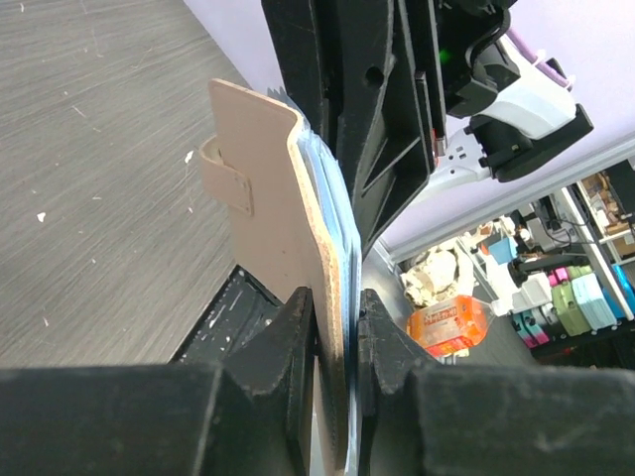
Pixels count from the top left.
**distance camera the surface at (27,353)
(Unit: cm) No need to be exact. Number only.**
37

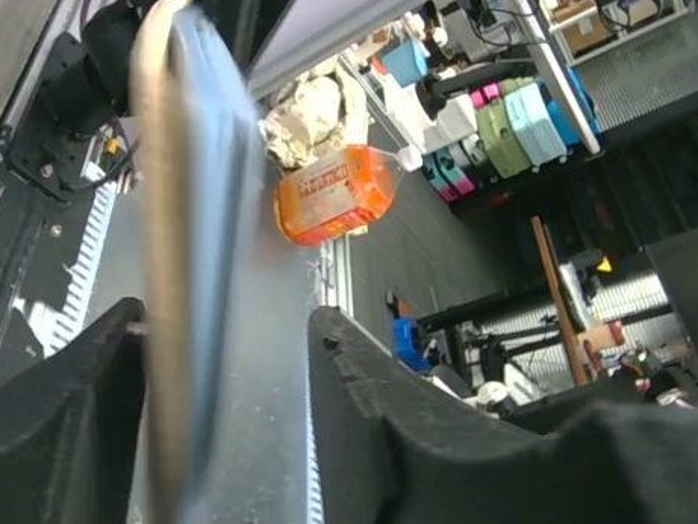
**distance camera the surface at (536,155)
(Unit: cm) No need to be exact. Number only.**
475

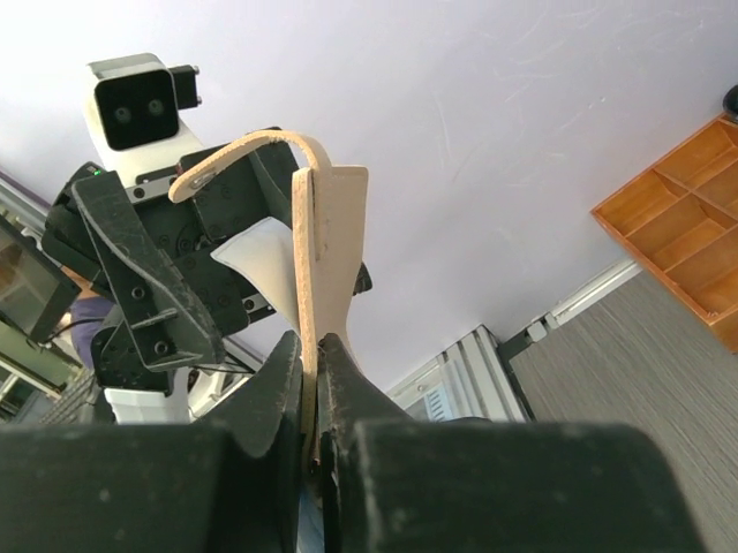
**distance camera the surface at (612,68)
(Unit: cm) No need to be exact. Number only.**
61

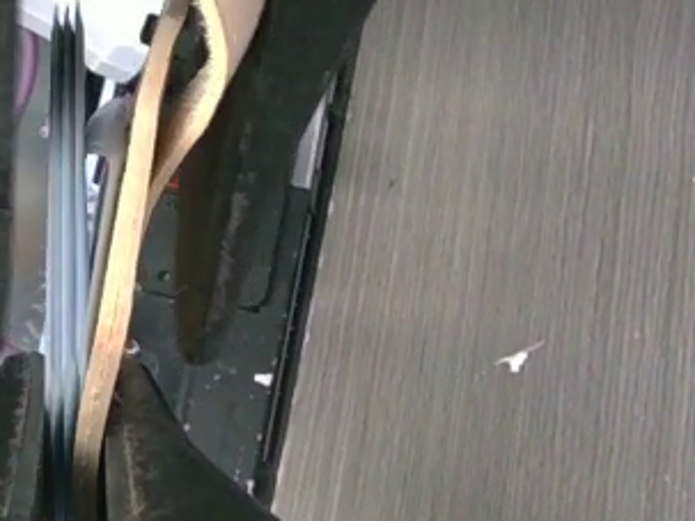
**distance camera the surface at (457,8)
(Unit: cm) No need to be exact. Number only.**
55

